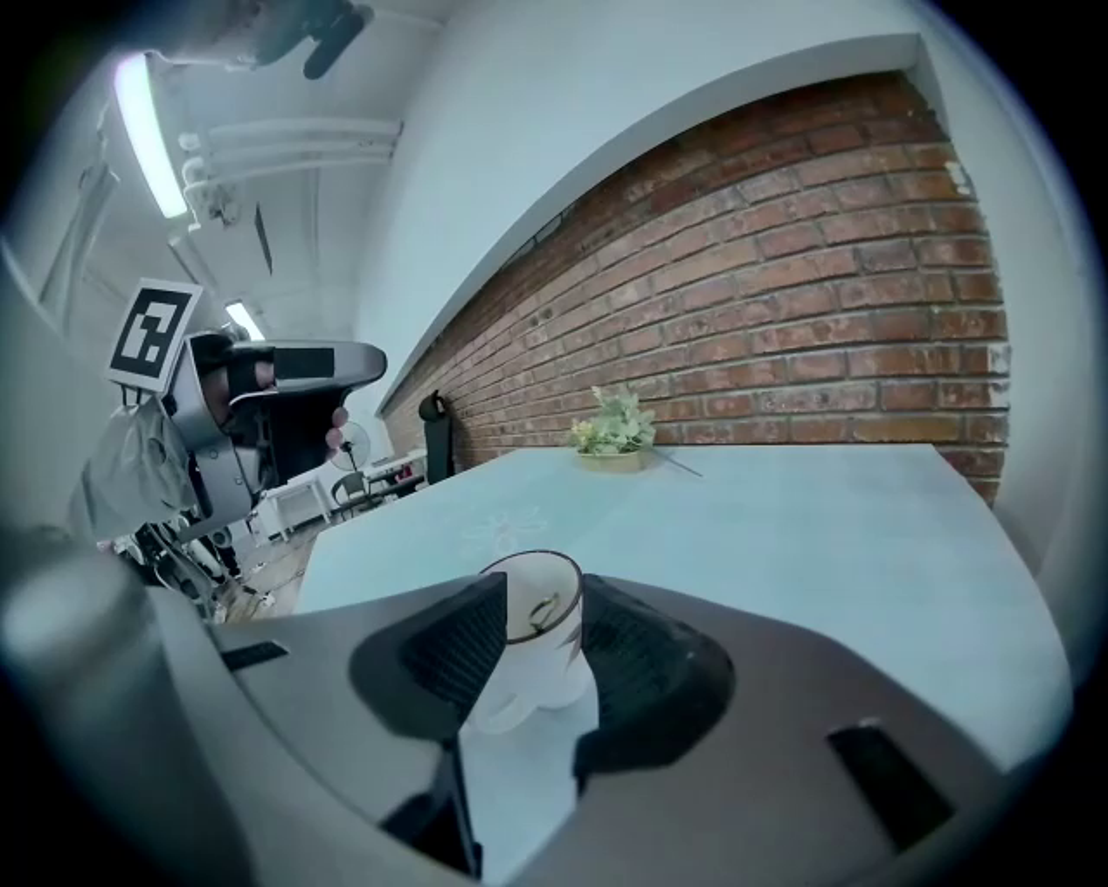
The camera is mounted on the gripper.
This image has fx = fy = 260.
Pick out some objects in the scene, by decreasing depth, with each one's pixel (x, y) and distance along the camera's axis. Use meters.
- black chair: [355, 485], 2.854 m
- black chair: [438, 423], 1.495 m
- green potted plant: [617, 439], 0.533 m

